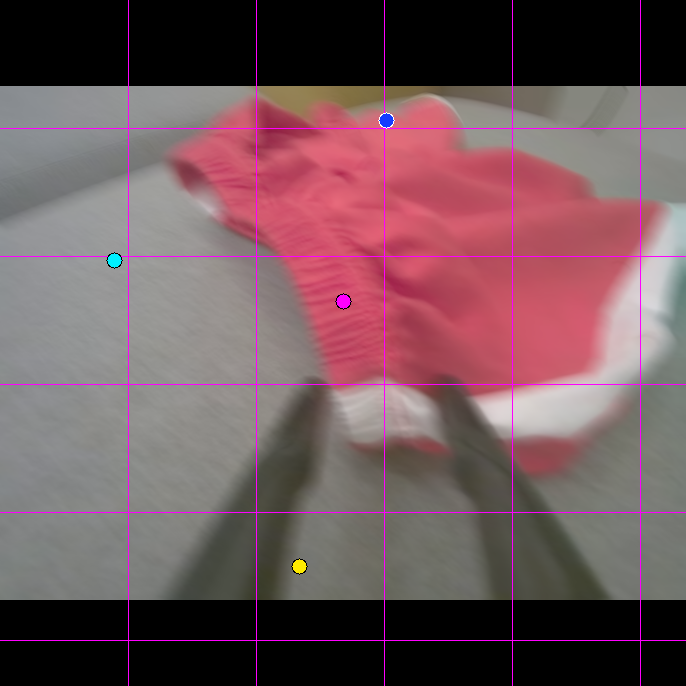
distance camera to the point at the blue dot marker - 249 mm
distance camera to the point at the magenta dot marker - 101 mm
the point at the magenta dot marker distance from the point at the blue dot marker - 210 mm
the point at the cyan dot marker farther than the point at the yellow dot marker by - 92 mm
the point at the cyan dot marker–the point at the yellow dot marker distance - 171 mm
